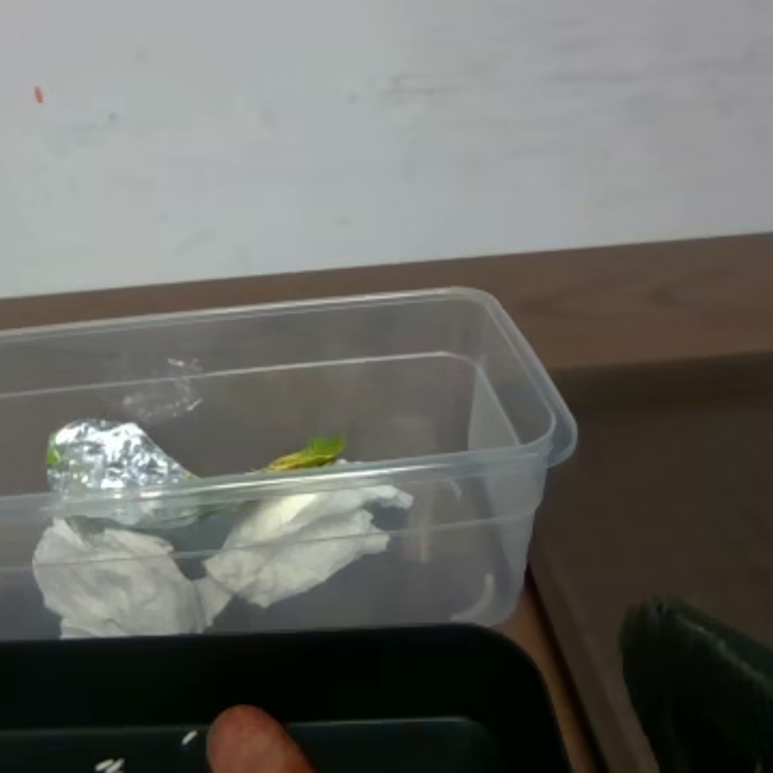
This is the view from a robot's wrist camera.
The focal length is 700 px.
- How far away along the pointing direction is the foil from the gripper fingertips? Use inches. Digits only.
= 8.8
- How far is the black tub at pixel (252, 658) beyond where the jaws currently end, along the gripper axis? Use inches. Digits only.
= 4.2
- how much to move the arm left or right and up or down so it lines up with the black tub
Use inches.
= 0.7 to the left; 4.8 down
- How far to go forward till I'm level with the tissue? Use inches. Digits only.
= 5.2
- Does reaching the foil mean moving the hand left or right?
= left
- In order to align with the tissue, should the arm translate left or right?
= left
